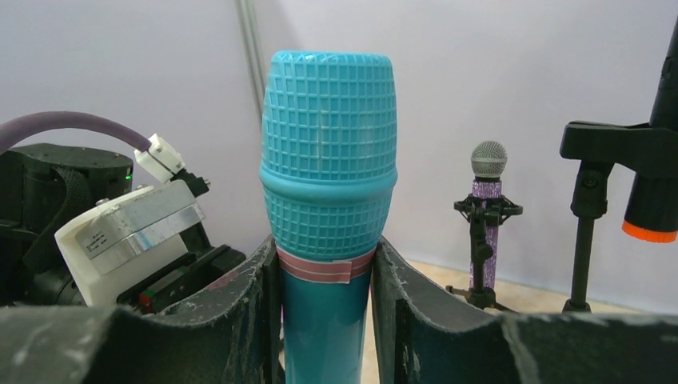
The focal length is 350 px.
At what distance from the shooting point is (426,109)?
0.66 metres

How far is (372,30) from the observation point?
67.5cm

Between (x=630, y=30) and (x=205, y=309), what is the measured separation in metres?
0.60

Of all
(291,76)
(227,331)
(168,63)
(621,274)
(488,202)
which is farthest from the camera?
(168,63)

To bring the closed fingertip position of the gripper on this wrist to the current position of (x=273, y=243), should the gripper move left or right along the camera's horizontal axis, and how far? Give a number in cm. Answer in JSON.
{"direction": "left", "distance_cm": 2.0}

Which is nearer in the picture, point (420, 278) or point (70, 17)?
point (420, 278)

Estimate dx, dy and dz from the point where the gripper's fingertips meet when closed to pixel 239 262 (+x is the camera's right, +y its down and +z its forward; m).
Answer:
(-0.057, 0.021, 0.062)

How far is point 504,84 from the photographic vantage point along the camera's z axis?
55.9 cm

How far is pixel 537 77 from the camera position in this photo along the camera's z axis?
1.733 ft

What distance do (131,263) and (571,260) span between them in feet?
2.12

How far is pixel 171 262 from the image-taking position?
189 millimetres

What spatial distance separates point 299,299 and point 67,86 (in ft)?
2.35

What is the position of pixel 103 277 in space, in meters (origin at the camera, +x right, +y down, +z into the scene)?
(-0.108, 0.038, 0.157)

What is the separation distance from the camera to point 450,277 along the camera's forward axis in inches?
26.24

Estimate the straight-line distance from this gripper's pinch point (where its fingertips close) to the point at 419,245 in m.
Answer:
0.64

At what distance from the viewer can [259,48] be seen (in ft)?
2.90

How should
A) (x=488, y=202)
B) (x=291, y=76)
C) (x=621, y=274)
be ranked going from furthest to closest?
(x=621, y=274) → (x=488, y=202) → (x=291, y=76)

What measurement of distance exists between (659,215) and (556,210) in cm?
34.6

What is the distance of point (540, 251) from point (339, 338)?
603mm

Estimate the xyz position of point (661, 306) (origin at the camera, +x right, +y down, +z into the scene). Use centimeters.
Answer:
(48.7, 16.8, 51.7)

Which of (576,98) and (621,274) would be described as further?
(621,274)

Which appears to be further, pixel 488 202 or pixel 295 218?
pixel 488 202

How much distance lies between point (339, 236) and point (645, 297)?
65.2 centimetres

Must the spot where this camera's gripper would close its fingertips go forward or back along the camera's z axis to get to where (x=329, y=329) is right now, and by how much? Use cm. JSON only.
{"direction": "back", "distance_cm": 3.1}

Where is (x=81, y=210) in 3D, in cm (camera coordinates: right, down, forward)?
(-15.2, 0.9, 20.2)

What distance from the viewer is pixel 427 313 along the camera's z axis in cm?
7.1

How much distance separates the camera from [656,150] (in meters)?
0.24
